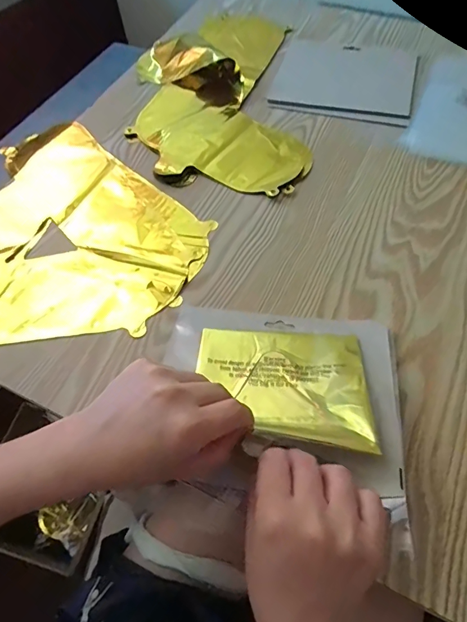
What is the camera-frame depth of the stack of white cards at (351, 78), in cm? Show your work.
Edge pixels: (277, 71), (413, 90)
Real span parallel to the image plane ≈ 20.4 cm
Span in pixels = √((413 - 277)² + (90 - 71)²) = 137 px
Focal length ≈ 410 px
Depth = focal length · real span / span in pixels = 410 · 20.4 / 137 = 61.1 cm
